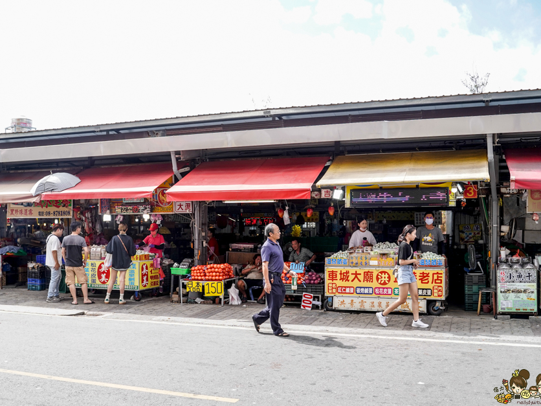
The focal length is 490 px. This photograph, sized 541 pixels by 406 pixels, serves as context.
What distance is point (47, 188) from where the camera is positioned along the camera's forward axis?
12.7 metres

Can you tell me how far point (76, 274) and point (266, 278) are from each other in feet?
21.1

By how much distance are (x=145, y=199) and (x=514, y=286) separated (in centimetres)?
913

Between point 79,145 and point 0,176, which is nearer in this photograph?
point 79,145

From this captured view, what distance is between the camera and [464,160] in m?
10.0

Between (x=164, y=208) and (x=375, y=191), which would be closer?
(x=375, y=191)

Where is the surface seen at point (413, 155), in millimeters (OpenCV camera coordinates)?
(3224, -1068, 10969)

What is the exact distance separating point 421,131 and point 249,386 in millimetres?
6647

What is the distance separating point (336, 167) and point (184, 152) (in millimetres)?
4071

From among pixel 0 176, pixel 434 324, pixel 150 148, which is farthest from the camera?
pixel 0 176

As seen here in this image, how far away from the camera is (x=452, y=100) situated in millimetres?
10922

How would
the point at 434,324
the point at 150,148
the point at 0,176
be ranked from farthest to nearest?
1. the point at 0,176
2. the point at 150,148
3. the point at 434,324

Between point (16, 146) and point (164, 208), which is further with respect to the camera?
point (16, 146)

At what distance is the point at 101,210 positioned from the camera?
1381cm

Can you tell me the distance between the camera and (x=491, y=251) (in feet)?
33.2

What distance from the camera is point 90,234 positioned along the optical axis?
1482 centimetres

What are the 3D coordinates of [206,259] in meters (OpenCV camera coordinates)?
(-1.65, 1.46, 12.60)

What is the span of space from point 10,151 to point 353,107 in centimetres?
971

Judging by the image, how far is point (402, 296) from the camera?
8.76 metres

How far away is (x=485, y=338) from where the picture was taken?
25.5 feet

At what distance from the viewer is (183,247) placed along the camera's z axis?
17.2 metres

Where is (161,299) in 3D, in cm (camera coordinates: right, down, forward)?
(-284, 251, 1263)

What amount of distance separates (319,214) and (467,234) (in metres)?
4.50
